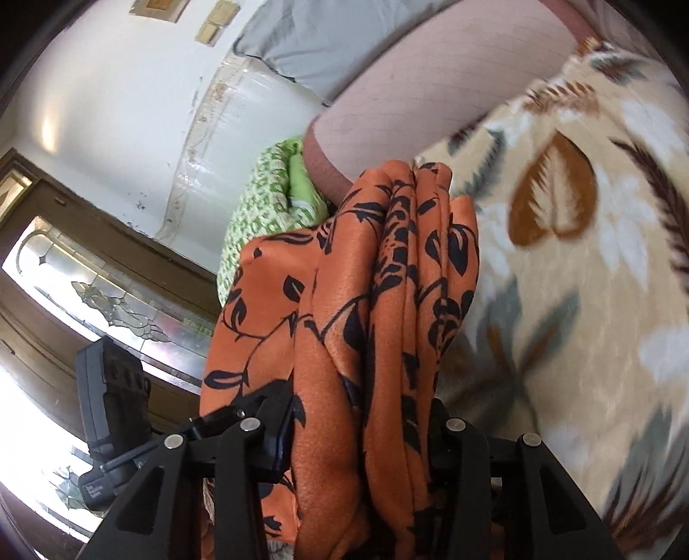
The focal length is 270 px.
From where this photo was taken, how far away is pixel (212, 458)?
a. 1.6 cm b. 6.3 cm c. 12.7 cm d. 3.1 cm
b.

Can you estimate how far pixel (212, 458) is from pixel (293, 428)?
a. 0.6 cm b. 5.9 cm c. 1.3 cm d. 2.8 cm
d.

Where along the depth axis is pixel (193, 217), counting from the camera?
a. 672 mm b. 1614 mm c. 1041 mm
c.

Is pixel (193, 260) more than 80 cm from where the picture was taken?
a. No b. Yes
b.

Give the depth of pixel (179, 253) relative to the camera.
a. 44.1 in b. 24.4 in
a.

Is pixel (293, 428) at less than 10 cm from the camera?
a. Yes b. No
a.

